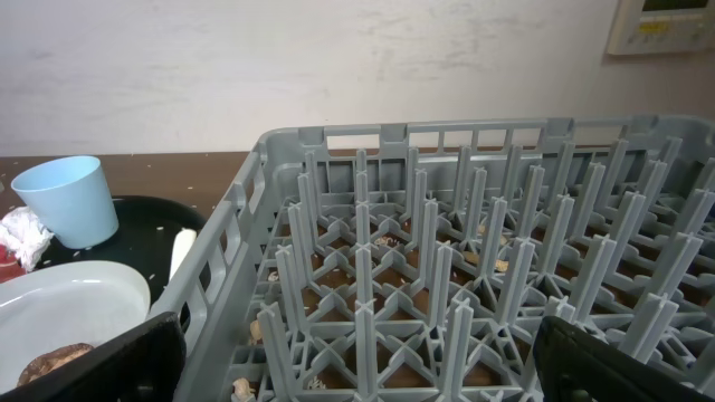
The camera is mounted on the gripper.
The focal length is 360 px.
In order to align with the plate seen at (75, 303), should the arm translate left or right?
=> Left.
In order to align with the blue cup seen at (60, 188), should the arm translate left or right?
=> Left.
distance from camera to the blue cup seen at (60, 188) (cm)?
=> 35.2 cm.
